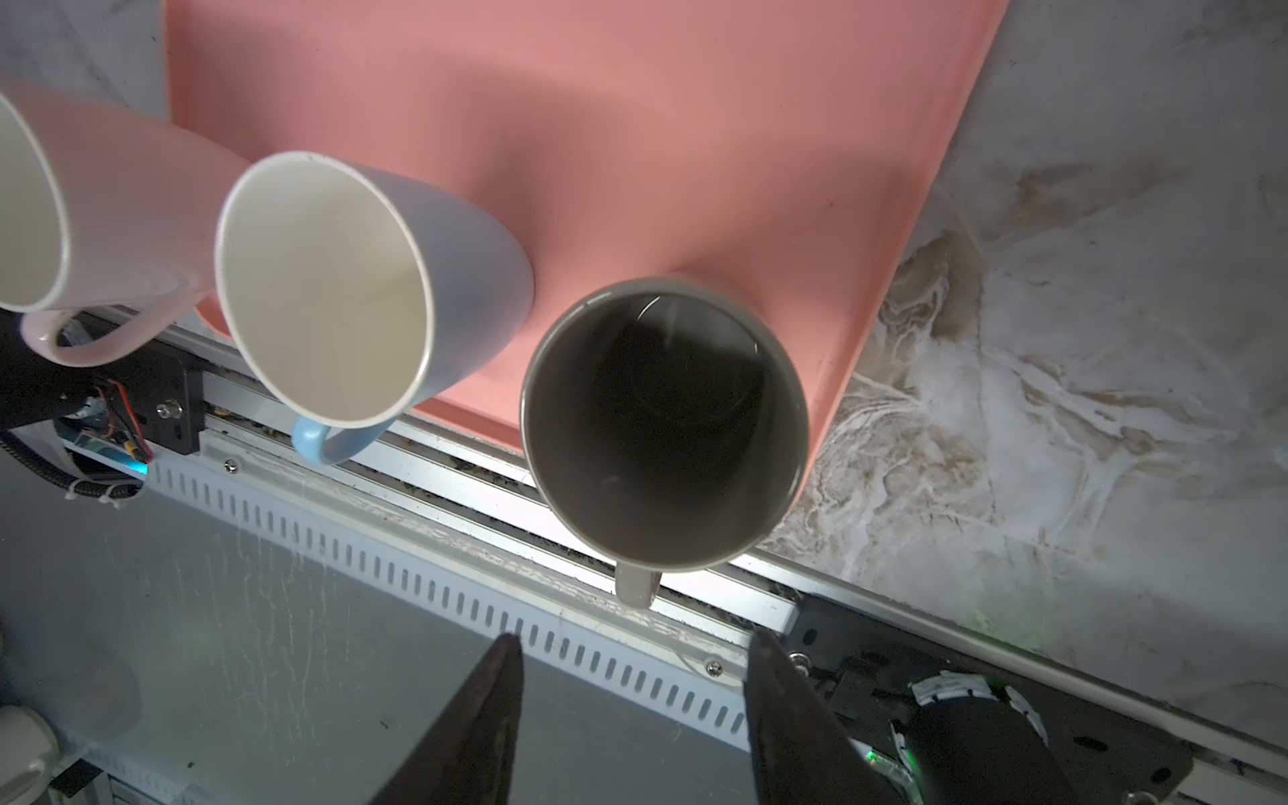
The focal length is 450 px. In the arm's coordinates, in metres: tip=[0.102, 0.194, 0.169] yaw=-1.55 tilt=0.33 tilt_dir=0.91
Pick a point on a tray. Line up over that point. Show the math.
Tray: at (722, 138)
Spot straight below the gripper: (670, 534)
Error right in the image: about 0.003 m
Error up in the image: about 0.127 m
Image right, in the arm's axes = (cos(yaw), sin(yaw)) = (cos(-1.55), sin(-1.55)) = (0.021, -1.000)
Image up, in the arm's axes = (-sin(yaw), cos(yaw)) = (1.000, 0.021)
Move = error right * image right + error up * image up = 0.003 * (0.021, -1.000) + 0.127 * (1.000, 0.021) = (0.127, 0.000) m
Target = tip + move = (0.102, 0.194) + (0.127, 0.000) = (0.229, 0.194) m
Distance to move = sqrt(0.127^2 + 0.000^2) = 0.127 m
Lined up before the move (within 0.02 m)? 0.127 >= 0.02, so no
